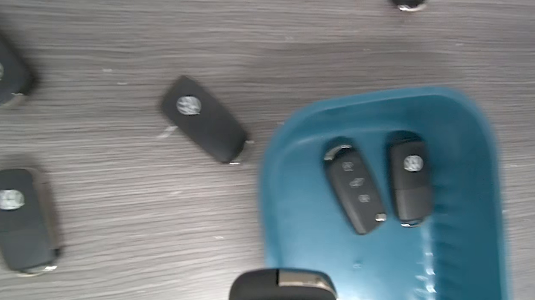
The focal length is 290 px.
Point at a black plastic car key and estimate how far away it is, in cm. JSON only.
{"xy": [349, 174], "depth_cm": 21.5}
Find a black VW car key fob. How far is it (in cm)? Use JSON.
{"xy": [19, 206], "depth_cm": 18.8}
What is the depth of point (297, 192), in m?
0.230
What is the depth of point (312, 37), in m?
0.232
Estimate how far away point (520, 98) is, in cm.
27.2
